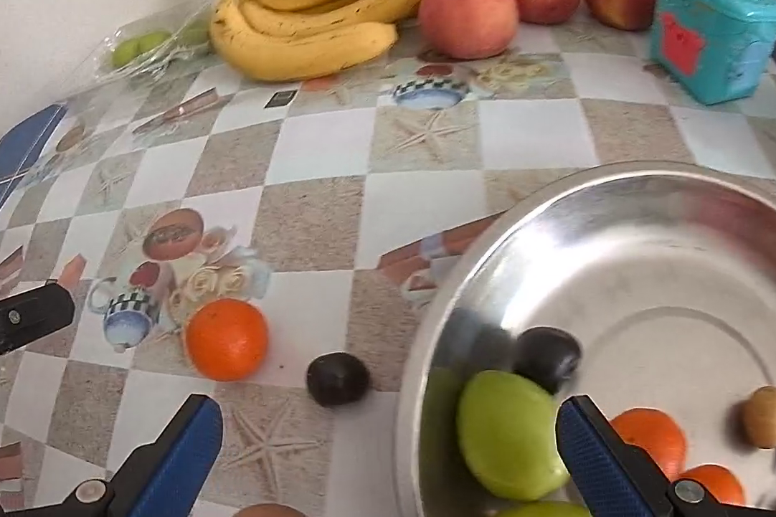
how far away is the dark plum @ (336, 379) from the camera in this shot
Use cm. 17.3 cm
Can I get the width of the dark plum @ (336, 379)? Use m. 0.027 m
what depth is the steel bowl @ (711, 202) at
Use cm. 16.9 cm
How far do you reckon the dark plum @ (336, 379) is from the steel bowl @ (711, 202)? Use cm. 19.4 cm
